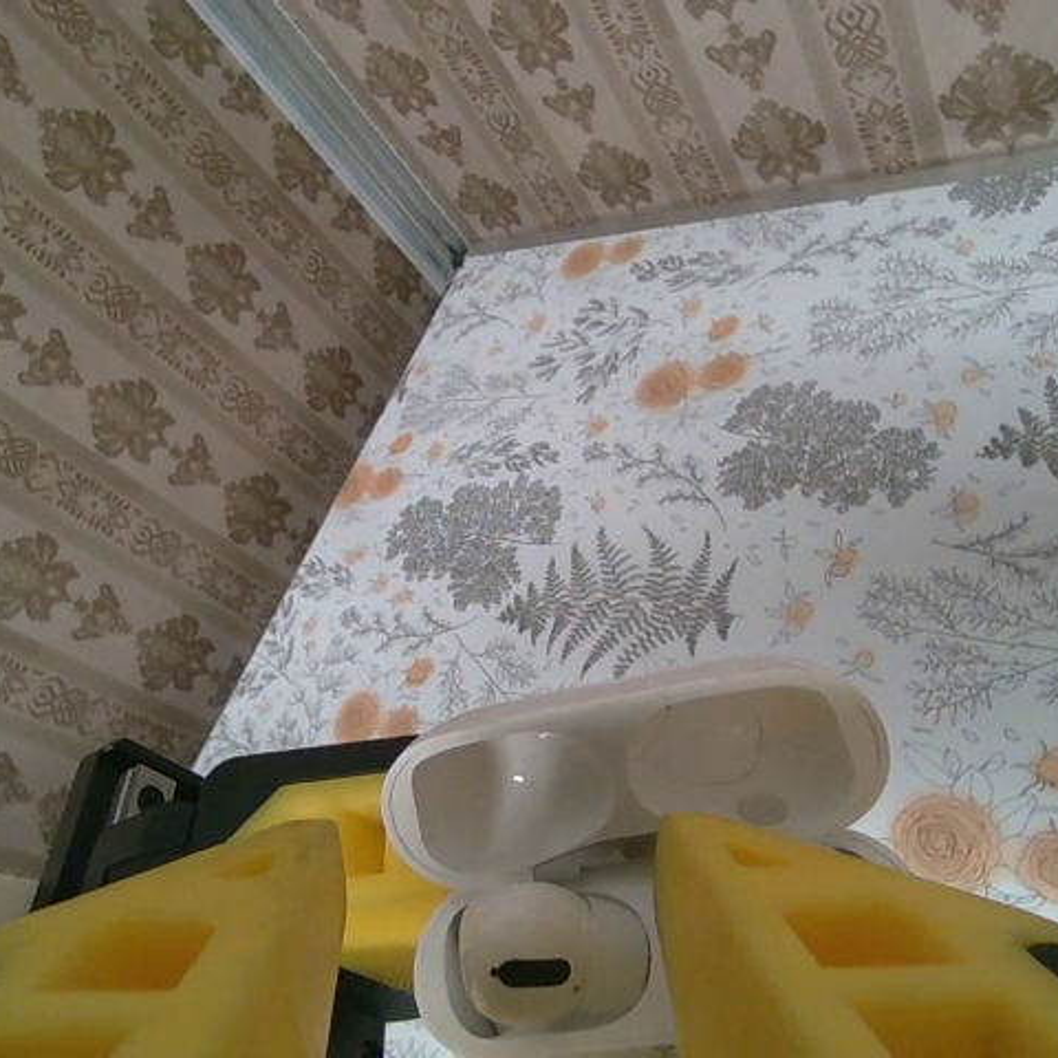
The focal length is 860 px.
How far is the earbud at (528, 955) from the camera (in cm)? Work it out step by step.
Actual size ≈ 2.2 cm
Edge pixels: (459, 955), (649, 955)
Size in the image = 649 − 459 = 190 px
Depth = focal length × actual size / size in the image = 860 × 2.2 / 190 = 10.0 cm
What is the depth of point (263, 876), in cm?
7.7
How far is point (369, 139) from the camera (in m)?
0.78
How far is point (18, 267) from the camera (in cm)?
60.2
